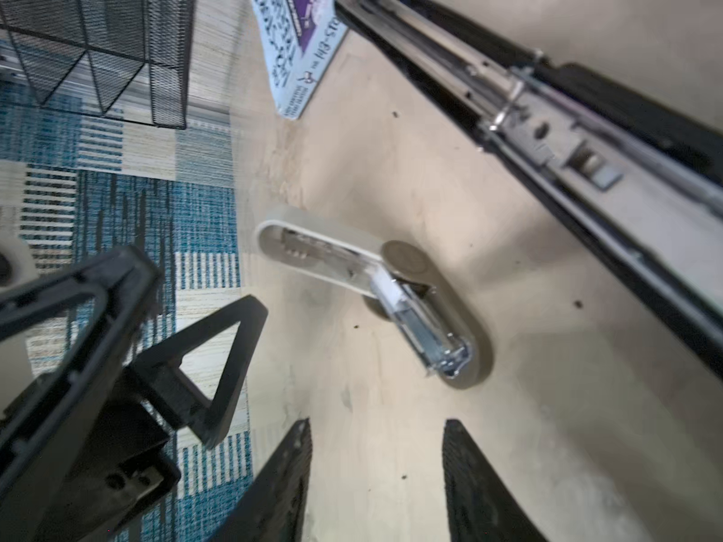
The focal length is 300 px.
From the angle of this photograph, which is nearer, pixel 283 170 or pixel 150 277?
pixel 150 277

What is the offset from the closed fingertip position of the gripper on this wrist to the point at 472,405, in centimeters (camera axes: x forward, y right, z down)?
(2.9, 4.2, 0.3)

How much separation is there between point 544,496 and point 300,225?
12.7 cm

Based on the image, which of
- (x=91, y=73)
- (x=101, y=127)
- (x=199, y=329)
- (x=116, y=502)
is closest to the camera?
(x=116, y=502)

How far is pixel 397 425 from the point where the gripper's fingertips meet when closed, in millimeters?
81

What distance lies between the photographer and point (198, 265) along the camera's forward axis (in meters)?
0.609

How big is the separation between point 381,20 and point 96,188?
64.8 centimetres

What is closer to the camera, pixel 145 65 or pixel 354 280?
pixel 354 280

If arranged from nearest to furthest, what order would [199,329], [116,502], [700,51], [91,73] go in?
[700,51] → [116,502] → [199,329] → [91,73]

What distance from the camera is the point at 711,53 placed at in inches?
2.51

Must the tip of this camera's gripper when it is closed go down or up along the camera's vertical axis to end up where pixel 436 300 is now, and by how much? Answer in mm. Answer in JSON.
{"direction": "up", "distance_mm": 38}

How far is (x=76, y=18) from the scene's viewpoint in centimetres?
48.0

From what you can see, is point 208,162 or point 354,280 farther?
point 208,162

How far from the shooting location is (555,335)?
0.095 meters

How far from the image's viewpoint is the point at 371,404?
0.191 metres

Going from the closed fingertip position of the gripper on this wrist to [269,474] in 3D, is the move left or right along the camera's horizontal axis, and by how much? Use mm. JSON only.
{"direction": "left", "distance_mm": 25}

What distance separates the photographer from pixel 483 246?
11.8 centimetres

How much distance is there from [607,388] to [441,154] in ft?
0.334

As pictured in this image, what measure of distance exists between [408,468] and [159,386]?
14.4 cm

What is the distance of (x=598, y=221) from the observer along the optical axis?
6.2 centimetres

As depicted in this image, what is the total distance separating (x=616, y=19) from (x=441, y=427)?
0.488 ft

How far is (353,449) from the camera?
0.212 meters

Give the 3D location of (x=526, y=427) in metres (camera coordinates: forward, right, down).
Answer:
(0.104, 0.058, 0.051)

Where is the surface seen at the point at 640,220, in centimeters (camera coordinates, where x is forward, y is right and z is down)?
(5.6, 5.4, -0.9)

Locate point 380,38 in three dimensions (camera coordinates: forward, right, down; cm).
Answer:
(13.0, 0.9, -9.4)

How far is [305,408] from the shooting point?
0.958 feet

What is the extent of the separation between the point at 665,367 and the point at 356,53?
215mm
